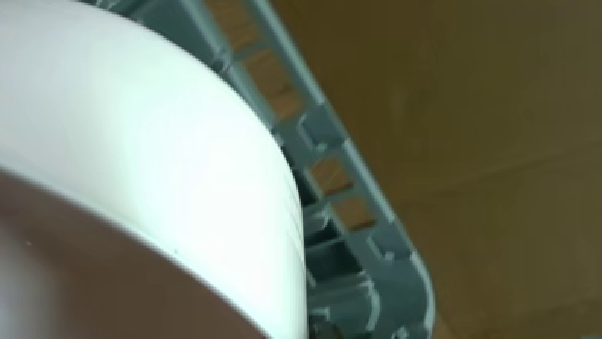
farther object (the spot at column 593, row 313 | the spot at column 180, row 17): The spot at column 593, row 313
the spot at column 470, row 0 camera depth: 42.5 cm
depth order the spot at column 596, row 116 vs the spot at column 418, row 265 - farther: The spot at column 596, row 116
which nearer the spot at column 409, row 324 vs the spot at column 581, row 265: The spot at column 409, row 324
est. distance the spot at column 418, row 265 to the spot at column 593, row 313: 28.1 cm
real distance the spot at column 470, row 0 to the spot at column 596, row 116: 14.9 cm
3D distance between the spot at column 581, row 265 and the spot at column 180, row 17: 44.1 cm
